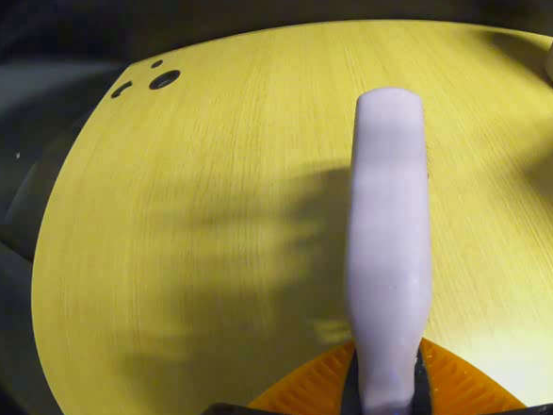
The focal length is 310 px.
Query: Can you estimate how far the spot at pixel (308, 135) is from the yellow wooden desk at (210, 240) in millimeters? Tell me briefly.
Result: Looks like 142 mm.
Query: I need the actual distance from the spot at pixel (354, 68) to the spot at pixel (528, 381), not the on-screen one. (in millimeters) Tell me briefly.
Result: Looks like 417 mm.
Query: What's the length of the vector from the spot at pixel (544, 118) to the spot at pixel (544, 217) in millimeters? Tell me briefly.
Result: Approximately 174 mm.
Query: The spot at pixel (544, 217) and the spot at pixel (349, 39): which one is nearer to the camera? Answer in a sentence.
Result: The spot at pixel (544, 217) sits closer.
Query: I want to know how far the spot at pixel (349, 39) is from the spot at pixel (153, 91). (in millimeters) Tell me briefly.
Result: Straight line: 308 mm.
